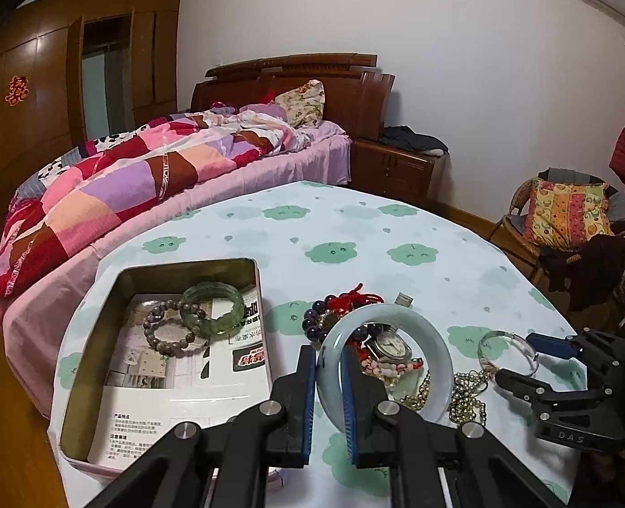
the surface at column 174, row 148–the surface at column 202, row 139 distance: 0.170 m
distance camera to the surface at column 321, row 371: 0.112 m
dist the surface at column 472, row 294 to the surface at column 303, row 115: 1.615 m
viewer distance to the surface at column 240, row 173: 1.067 m
closer: the surface at column 303, row 115 or the surface at column 202, row 139: the surface at column 202, row 139
nearer of the surface at column 472, row 294 and the surface at column 210, row 176: the surface at column 472, row 294
the surface at column 174, row 148 camera range: 0.994 m
